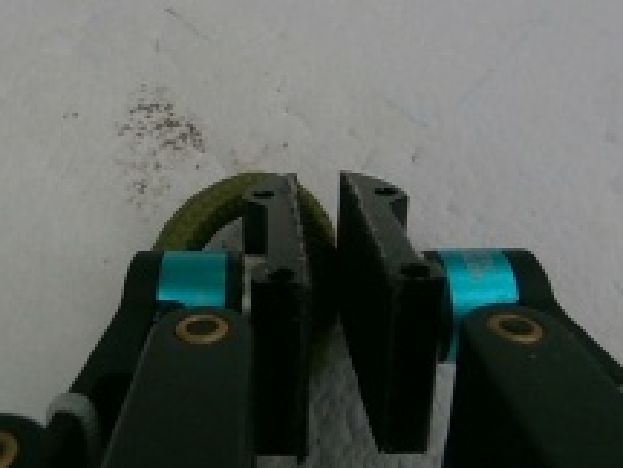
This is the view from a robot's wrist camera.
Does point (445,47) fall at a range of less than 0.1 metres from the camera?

no

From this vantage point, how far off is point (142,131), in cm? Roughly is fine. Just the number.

13

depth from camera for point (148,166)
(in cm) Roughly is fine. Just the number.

13

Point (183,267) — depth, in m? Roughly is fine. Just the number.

0.08

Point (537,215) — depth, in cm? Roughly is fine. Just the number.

13

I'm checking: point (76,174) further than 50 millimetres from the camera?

yes

